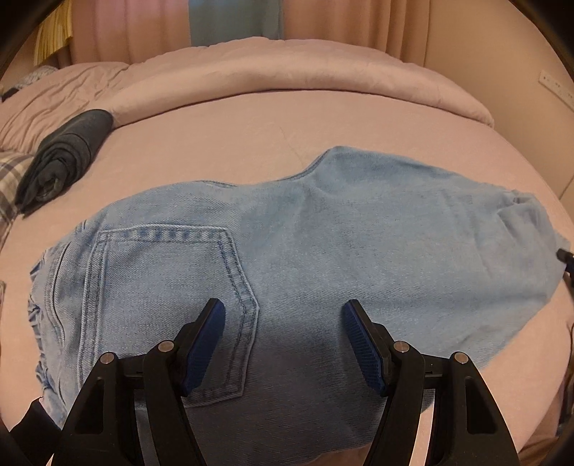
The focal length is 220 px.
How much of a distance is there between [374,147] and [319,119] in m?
0.100

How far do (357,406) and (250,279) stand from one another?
0.091 m

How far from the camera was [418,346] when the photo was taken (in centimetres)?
10.2

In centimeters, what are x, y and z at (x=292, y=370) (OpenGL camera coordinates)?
(0.3, -6.2, -9.7)

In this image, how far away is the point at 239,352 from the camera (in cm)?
10.1

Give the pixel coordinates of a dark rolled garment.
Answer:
[61, 161]

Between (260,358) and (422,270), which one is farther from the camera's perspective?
(422,270)

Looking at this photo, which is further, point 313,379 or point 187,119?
point 187,119

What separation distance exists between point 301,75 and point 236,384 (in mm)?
504

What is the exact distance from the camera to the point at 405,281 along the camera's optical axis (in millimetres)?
120

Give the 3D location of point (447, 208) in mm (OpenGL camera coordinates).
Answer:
(147, 33, -160)

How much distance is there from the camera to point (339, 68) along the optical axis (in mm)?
361

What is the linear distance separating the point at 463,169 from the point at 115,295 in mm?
409

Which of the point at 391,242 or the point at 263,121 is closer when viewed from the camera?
the point at 391,242

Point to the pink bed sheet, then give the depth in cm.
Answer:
(251,118), 29.2 cm

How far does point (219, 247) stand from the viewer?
125mm

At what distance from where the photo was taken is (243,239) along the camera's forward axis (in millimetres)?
130

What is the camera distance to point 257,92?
0.381 m

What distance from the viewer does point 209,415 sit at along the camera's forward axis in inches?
3.19
